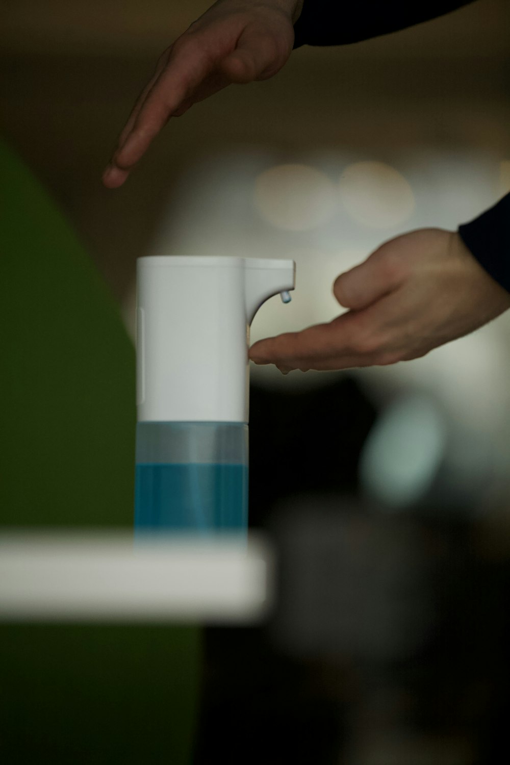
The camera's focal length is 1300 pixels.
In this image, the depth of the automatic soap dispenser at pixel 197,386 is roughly 86.4 cm.
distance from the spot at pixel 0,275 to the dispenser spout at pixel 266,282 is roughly 21.0 cm
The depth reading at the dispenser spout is 89.0 cm.
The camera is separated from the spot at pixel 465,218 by 96.1 cm.
